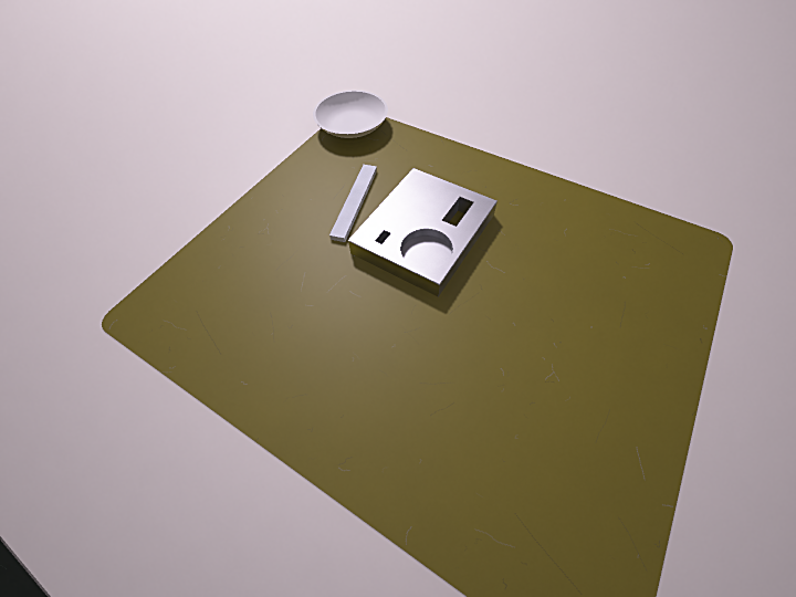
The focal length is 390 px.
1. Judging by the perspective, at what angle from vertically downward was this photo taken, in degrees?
33
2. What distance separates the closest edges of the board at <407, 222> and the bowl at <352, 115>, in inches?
3.1
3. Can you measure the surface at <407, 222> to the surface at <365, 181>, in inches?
3.3
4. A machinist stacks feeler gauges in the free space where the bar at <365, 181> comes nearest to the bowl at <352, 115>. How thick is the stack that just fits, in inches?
1.5
